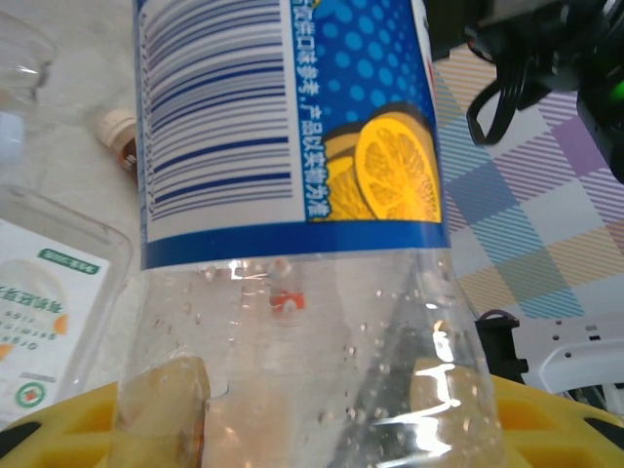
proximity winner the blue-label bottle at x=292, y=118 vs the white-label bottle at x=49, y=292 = the blue-label bottle
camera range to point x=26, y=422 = 6.2 cm
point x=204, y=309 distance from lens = 6.0 cm
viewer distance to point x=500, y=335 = 39.0 cm
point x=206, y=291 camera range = 6.1 cm
